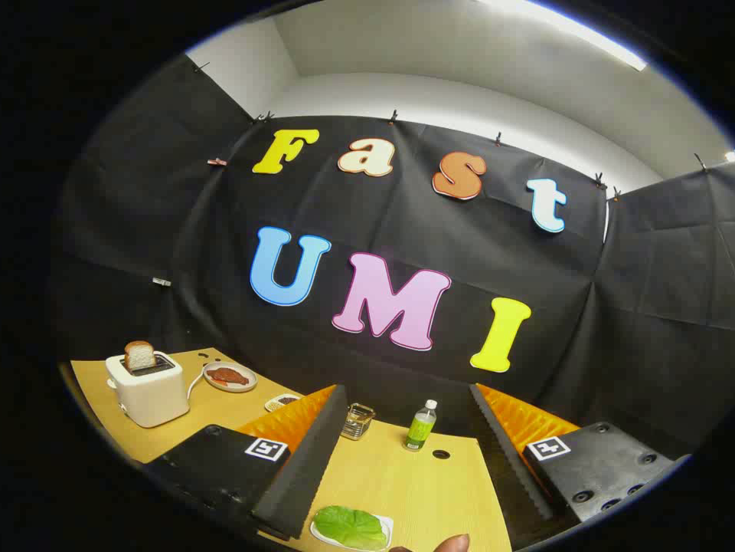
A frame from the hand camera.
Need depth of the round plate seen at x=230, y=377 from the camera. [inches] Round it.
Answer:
About 27 in from the camera.
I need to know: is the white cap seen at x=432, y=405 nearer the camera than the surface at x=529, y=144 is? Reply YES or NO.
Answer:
YES
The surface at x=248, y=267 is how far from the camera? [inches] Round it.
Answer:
Around 37 in.
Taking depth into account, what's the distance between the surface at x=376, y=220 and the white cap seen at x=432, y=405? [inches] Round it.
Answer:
It's about 27 in.
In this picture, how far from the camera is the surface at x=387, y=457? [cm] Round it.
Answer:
Looks like 50 cm.
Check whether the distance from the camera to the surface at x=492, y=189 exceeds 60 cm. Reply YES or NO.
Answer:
YES
